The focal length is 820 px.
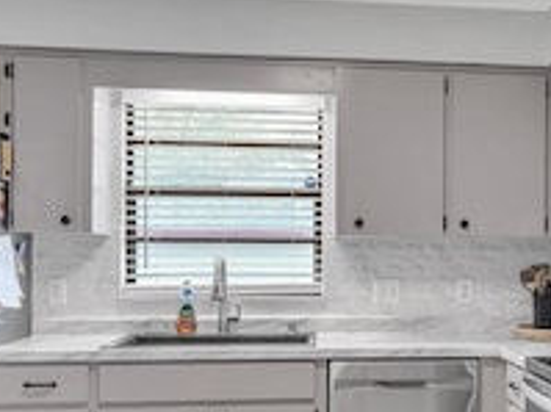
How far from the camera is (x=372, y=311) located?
3.91 m

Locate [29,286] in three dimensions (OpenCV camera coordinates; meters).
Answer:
(-1.07, 0.38, 3.96)

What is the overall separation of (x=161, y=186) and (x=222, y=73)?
643 mm

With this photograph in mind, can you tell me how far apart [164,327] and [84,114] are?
39.4 inches

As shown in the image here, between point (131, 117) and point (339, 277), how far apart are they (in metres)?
1.22

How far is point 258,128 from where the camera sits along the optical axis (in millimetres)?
4046

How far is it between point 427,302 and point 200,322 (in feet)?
3.53

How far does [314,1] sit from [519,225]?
1.35 metres

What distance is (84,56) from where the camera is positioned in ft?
12.4

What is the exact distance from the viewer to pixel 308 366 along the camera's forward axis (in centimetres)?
327

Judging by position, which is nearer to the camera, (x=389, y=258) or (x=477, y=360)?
(x=477, y=360)

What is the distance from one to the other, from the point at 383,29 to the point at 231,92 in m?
0.74

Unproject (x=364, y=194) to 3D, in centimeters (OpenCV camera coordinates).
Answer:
(41, -5, 367)

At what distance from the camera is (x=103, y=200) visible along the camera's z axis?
390 cm

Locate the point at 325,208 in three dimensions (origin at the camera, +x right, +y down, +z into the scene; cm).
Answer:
(26, 2, 401)

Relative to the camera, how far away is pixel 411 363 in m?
3.22

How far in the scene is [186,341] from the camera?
3785 mm

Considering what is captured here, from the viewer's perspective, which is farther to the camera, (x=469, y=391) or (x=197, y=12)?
(x=197, y=12)

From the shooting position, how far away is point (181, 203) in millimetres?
4053

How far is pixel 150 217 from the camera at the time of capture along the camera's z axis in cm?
405
